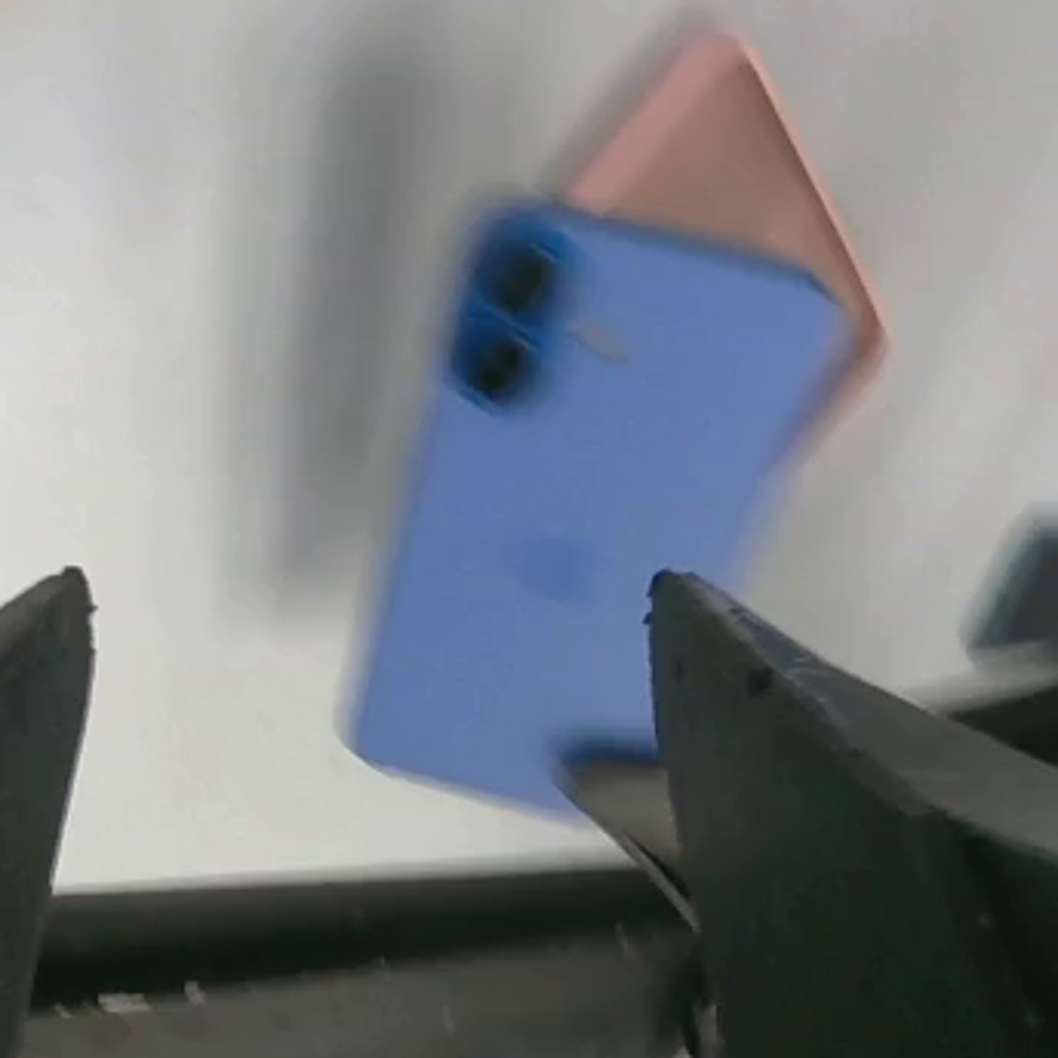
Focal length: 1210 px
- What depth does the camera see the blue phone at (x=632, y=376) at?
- about 22.3cm
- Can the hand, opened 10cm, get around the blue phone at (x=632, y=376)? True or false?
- true
